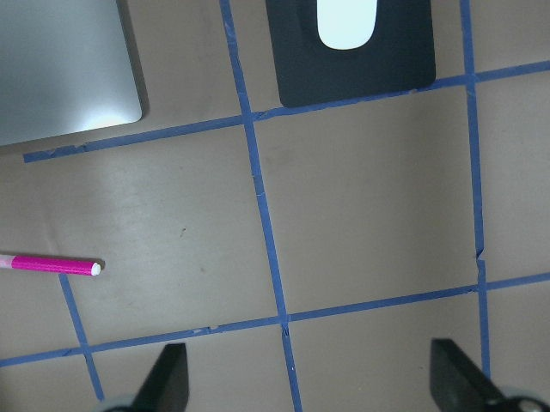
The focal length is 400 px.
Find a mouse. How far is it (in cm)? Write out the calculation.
Position in the image: (348, 24)
Edge pixels: (317, 24), (375, 24)
Span in pixels = 375 − 317 = 58 px
True span ≈ 5.7 cm
Depth = focal length × true span / span in pixels = 400 × 5.7 / 58 = 39.3 cm
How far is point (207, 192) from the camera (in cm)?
44.7
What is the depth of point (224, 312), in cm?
47.9
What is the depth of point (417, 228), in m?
0.457
